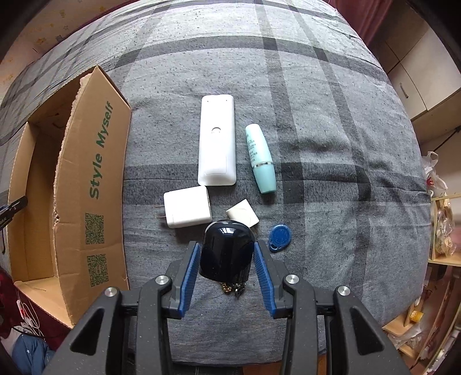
> How far does the grey plaid bedspread located at (300, 74) sit from the small white adapter located at (186, 206)?
285 millimetres
> What would you say the width of the small white adapter located at (186, 206) is?
51 millimetres
> How far is the small white adapter located at (186, 206) from where the picture was taken?
190 millimetres
